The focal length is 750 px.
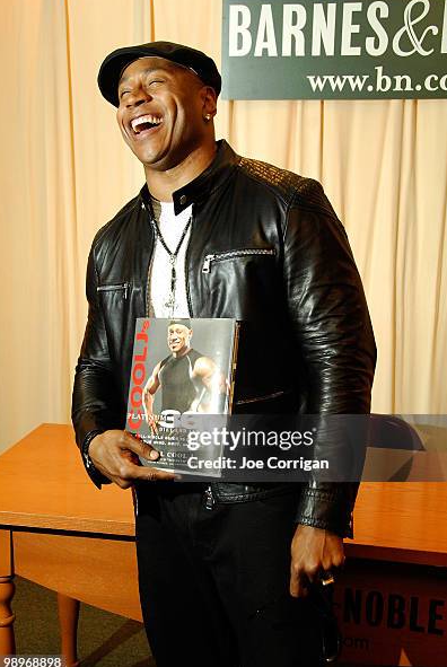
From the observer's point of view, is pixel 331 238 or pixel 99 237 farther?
pixel 99 237

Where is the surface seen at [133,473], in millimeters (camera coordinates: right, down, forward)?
(-130, 203, 1097)

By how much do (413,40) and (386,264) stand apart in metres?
0.81

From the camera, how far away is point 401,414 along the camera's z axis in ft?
9.64

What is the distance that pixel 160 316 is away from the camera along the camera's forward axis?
1.16m

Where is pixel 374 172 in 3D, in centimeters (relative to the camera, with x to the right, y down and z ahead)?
(57, -61, 284)

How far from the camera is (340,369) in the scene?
41.0 inches

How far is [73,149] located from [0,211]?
409mm

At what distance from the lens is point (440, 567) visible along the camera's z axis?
4.45 ft

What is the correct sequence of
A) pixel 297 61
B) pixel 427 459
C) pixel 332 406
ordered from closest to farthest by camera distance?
pixel 332 406
pixel 427 459
pixel 297 61

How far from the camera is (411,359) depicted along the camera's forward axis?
292 cm

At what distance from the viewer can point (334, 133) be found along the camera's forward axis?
2.83m

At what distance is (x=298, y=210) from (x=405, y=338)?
1937 mm

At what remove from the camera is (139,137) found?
111 centimetres

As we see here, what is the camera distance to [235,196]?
44.3 inches

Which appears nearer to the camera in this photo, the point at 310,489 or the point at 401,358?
the point at 310,489

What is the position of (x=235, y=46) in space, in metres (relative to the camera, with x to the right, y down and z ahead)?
(0.04, -1.06, 2.78)

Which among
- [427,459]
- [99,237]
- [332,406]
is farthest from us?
[427,459]

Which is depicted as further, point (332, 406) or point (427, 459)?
point (427, 459)

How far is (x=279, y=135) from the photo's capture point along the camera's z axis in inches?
113

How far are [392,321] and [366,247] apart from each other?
0.98ft

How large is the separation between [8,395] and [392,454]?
189 cm

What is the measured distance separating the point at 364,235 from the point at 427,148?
0.39 m
